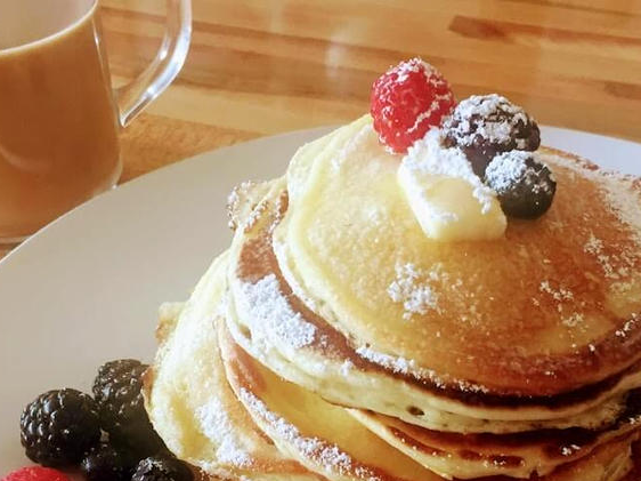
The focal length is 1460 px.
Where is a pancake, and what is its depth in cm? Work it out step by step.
Pixel: (382, 376)
Edges: (228, 301), (615, 421)
Size in the image = √((615 - 228)² + (421 - 301)²) = 405 px
Actual size ≈ 8.6 cm
Distance = focal length × actual size / size in the image = 1460 × 8.6 / 405 = 31.0 cm
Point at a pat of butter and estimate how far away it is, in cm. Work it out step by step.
Pixel: (448, 193)
Edges: (410, 149), (487, 238)
Size in the image = √((487 - 410)² + (238 - 149)²) = 118 px
Actual size ≈ 2.5 cm
Distance = focal length × actual size / size in the image = 1460 × 2.5 / 118 = 30.9 cm
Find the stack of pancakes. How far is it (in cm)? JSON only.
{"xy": [428, 369], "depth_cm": 30.1}
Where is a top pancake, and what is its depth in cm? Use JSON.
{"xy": [483, 289], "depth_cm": 30.9}
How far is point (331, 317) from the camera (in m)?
0.311
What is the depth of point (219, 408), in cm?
34.8
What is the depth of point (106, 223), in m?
0.413
